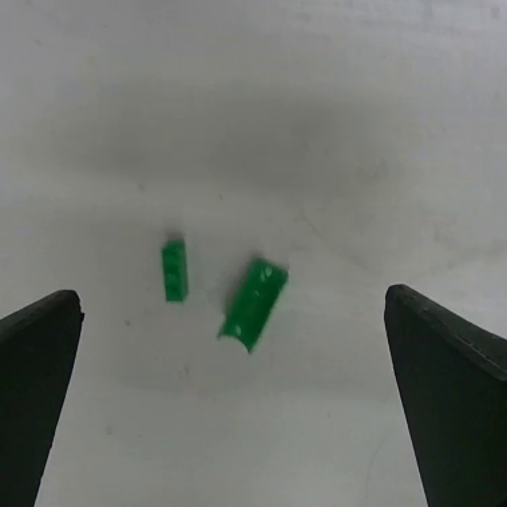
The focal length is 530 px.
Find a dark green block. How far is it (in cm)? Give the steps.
Position in the image: (264, 282)
Edge pixels: (237, 337), (272, 264)
Span in pixels = √((272 - 237)² + (337 - 264)²) = 81 px
True span ≈ 3.6 cm
Distance from the camera = focal length × true span / span in pixels = 530 × 3.6 / 81 = 23.6 cm
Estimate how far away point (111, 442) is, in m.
0.263
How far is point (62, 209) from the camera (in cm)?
23.0
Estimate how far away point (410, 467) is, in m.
0.246
